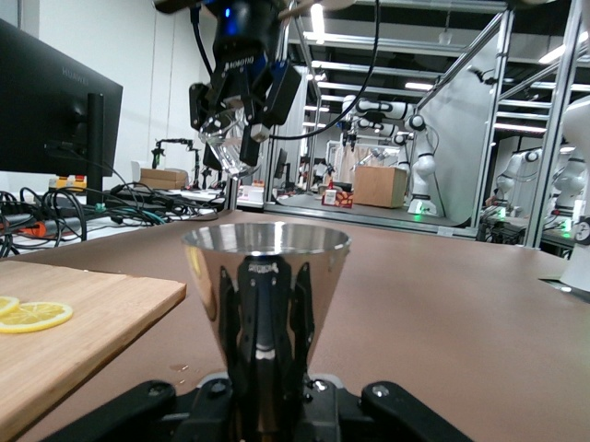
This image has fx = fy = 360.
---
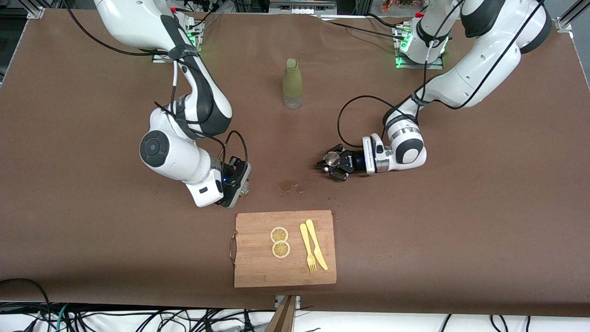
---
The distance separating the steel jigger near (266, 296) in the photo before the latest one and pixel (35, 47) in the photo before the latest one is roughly 105 cm.
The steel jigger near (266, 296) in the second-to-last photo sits 8 cm from the camera.
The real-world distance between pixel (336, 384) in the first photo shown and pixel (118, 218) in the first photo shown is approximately 95 cm.
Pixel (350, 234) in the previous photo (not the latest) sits 119 cm from the camera.
